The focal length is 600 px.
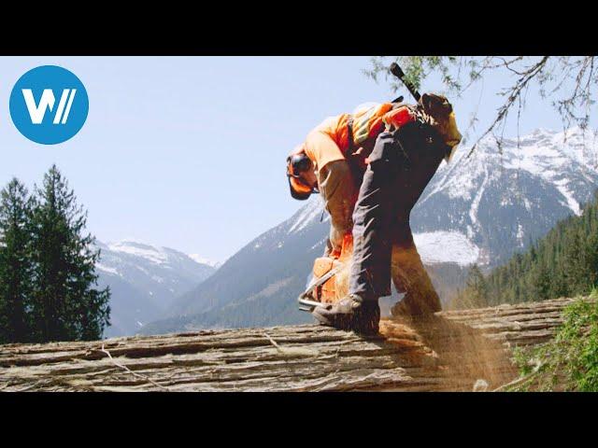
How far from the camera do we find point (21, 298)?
15.5m

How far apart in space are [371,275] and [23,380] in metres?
1.56

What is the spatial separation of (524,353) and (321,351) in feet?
3.21

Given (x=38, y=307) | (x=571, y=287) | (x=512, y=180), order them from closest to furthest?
1. (x=512, y=180)
2. (x=38, y=307)
3. (x=571, y=287)

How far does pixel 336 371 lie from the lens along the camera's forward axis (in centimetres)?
261

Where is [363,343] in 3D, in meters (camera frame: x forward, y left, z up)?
(2.78, -0.30, -0.56)

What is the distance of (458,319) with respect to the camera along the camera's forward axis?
3.15 metres

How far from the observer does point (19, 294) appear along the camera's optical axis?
51.2ft

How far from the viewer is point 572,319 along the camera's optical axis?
304 cm

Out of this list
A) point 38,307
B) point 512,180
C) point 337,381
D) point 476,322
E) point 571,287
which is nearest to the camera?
point 337,381

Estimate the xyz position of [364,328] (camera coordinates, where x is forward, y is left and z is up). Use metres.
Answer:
(2.85, -0.31, -0.50)

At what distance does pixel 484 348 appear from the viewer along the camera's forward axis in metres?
2.88

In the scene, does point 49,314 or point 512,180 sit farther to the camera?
point 49,314

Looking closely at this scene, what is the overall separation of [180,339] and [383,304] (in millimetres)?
1140

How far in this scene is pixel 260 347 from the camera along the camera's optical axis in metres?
2.79

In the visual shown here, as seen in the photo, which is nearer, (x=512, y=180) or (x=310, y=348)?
(x=310, y=348)

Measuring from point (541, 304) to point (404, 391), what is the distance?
137cm

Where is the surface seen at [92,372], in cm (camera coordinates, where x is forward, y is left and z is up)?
(252, 87, -63)

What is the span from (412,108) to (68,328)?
15.0m

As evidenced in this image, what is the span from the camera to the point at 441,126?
316 cm

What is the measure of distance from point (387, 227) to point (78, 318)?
15279mm

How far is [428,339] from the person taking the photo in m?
2.87
